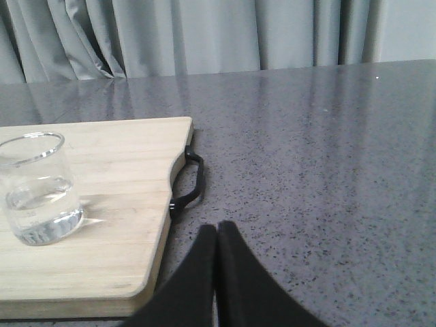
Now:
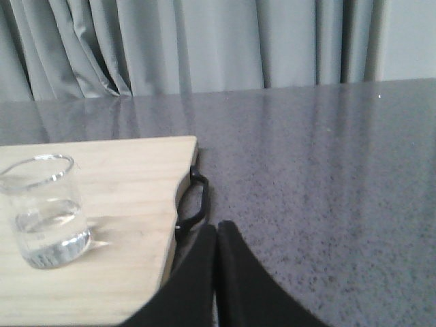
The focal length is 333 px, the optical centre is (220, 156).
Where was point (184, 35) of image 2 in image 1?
[178, 15]
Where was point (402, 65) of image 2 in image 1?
[400, 46]
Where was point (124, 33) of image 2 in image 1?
[117, 13]
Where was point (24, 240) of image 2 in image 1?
[15, 216]
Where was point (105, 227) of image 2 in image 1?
[99, 205]
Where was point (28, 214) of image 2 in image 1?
[19, 192]
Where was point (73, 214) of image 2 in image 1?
[64, 191]
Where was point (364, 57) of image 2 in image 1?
[362, 38]
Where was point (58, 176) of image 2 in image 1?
[48, 153]
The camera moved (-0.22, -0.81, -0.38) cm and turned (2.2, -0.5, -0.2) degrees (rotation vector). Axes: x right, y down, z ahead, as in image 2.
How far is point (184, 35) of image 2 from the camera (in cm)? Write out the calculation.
In image 1: (178, 15)
Lens distortion: small
Corrected for the turn = (178, 15) rotated by (-2.2, 0.5, 0.2) degrees = (182, 30)
Shift in y = 30 - 35 = -5 px, too small to triangulate
Depth by eye ~ 73.1 cm
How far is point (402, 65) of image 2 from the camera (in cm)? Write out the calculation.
In image 1: (400, 46)
Lens distortion: small
Corrected for the turn = (400, 46) rotated by (-2.2, 0.5, 0.2) degrees = (402, 60)
Shift in y = 60 - 65 = -5 px, too small to triangulate
Depth by eye ~ 69.7 cm
